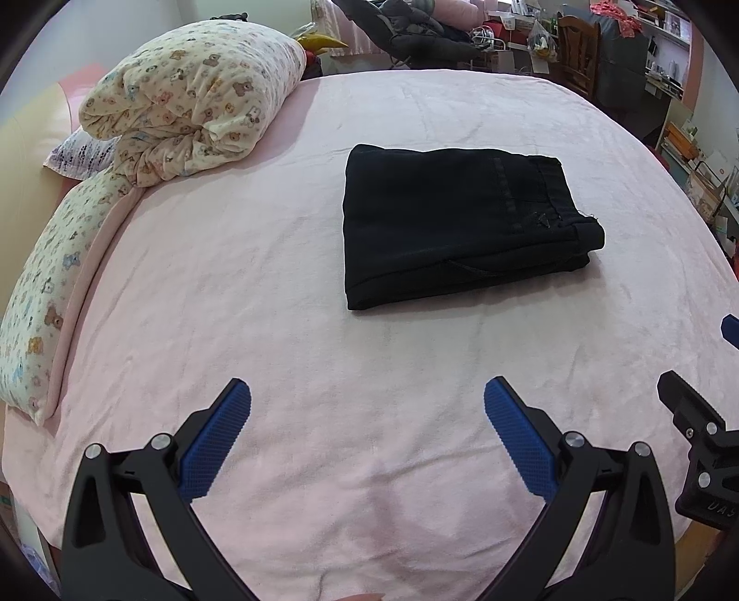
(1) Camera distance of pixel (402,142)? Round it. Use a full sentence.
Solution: Pixel (402,142) has a depth from the camera of 47 centimetres.
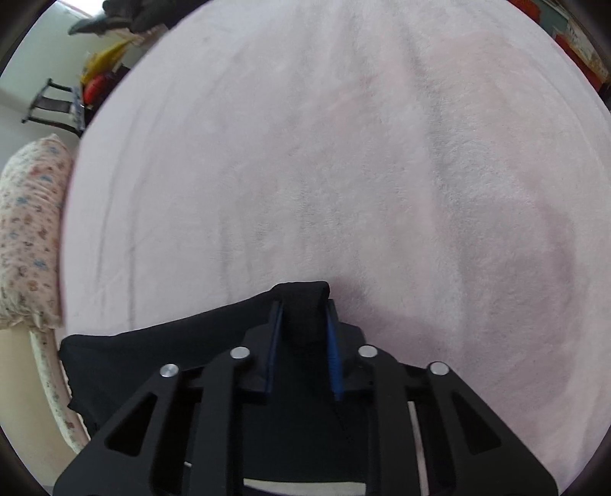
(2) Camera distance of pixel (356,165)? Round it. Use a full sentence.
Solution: Pixel (356,165) has a depth from the camera of 14 centimetres.
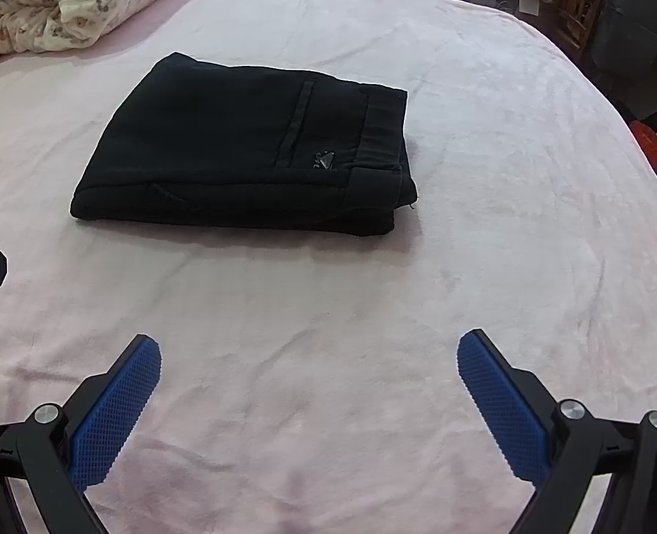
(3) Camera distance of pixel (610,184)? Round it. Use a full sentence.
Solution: Pixel (610,184) has a depth from the camera of 44 centimetres.
